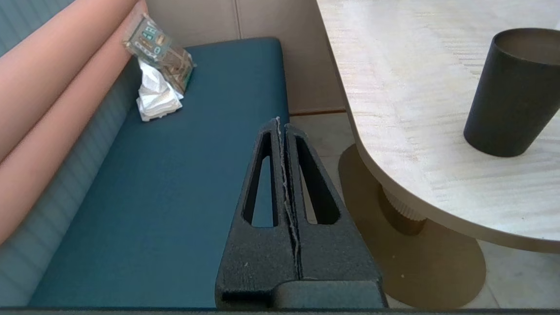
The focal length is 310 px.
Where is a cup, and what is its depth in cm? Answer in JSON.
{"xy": [514, 92], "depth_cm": 28.6}
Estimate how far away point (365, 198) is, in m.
1.218
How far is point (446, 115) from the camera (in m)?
0.397
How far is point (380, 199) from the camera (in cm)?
120.0
